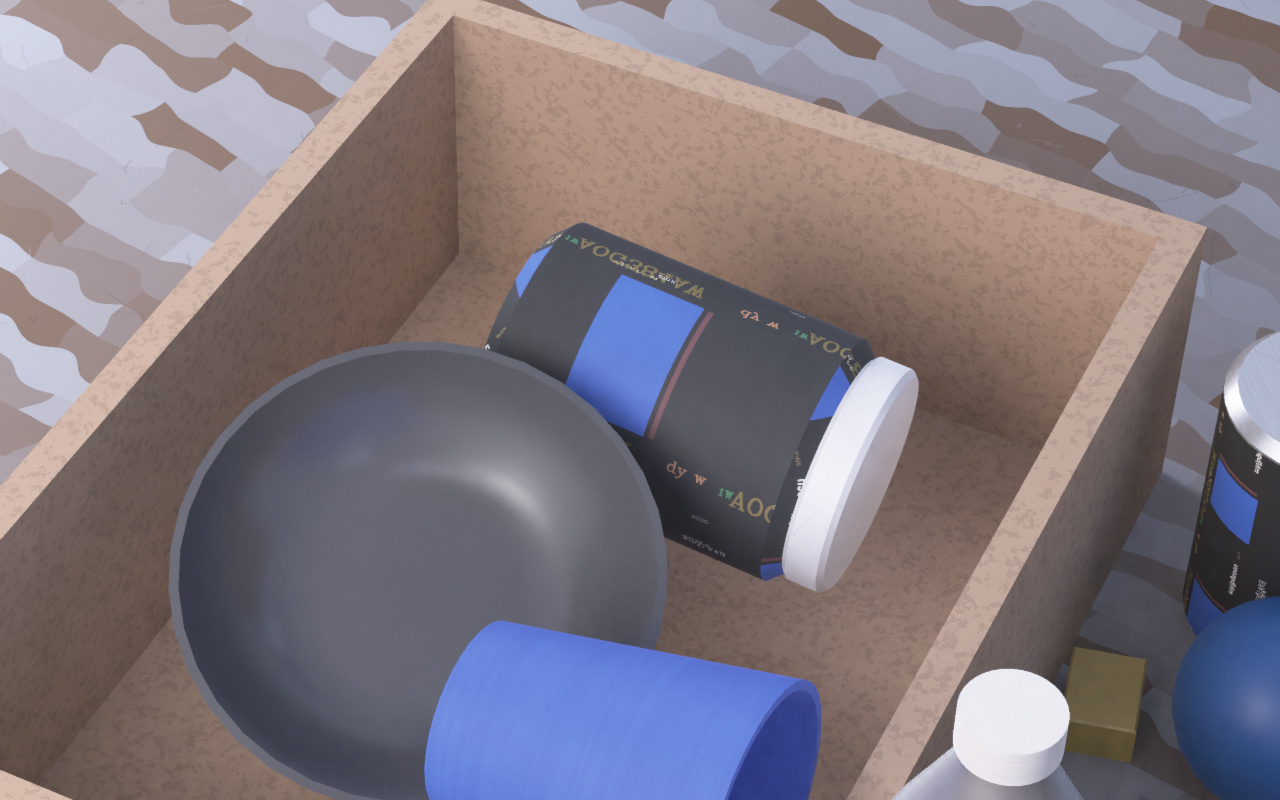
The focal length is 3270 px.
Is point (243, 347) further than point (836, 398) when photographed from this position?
Yes

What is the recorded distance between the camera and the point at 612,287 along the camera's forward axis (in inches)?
41.70

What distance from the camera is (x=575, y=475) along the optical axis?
1.040 metres

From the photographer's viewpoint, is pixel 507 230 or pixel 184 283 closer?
pixel 184 283

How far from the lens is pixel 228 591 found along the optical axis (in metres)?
1.023

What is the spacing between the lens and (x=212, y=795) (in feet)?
3.568

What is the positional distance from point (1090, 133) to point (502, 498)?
1.326 ft

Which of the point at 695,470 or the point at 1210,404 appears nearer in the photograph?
the point at 695,470

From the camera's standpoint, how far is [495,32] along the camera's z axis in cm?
120.0

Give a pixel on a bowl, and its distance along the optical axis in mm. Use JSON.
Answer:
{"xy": [399, 551], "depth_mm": 1043}

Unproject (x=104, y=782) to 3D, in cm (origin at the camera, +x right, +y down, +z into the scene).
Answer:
(-17.9, 12.8, 109.1)

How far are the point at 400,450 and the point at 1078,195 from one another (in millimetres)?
260

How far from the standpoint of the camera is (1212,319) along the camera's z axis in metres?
1.270

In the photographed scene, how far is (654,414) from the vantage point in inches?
41.13

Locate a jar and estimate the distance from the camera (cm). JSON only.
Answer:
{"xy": [718, 400], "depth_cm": 104.1}

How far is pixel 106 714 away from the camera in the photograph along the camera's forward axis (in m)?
1.112

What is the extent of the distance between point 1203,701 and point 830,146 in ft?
0.798

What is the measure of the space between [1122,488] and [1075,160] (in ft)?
0.781

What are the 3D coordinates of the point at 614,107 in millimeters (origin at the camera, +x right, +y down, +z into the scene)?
(-9, -107, 1197)
